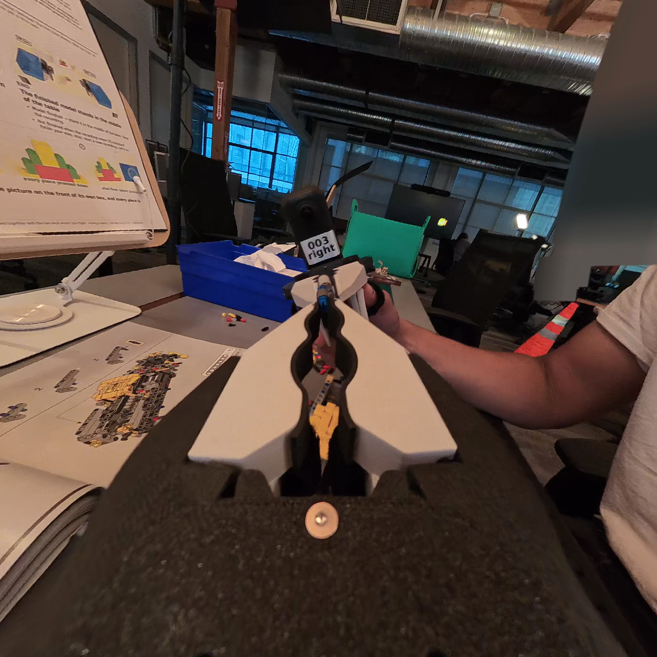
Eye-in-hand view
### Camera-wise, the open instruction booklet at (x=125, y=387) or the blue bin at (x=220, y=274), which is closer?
open instruction booklet

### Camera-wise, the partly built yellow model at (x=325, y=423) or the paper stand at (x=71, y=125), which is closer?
partly built yellow model

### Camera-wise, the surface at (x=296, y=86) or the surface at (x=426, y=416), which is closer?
surface at (x=426, y=416)

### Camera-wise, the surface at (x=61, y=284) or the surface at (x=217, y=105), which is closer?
surface at (x=61, y=284)

